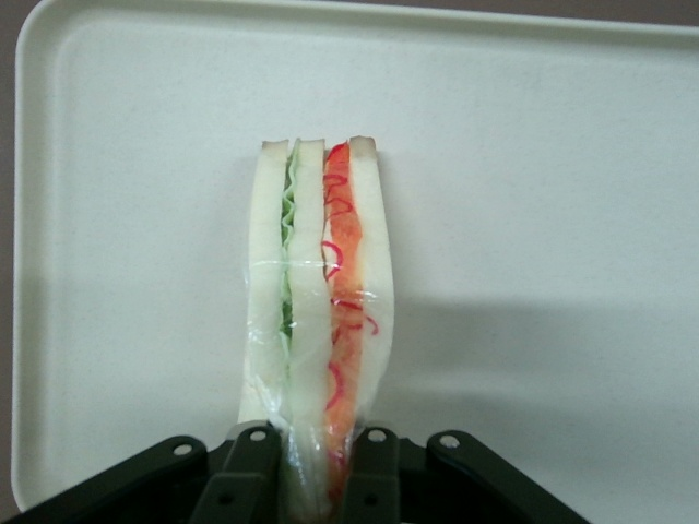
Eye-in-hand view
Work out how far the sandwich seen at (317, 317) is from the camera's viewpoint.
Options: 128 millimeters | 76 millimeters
128 millimeters
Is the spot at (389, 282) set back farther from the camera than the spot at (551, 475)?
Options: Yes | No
No
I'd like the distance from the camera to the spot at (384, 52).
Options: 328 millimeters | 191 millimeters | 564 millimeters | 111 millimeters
191 millimeters
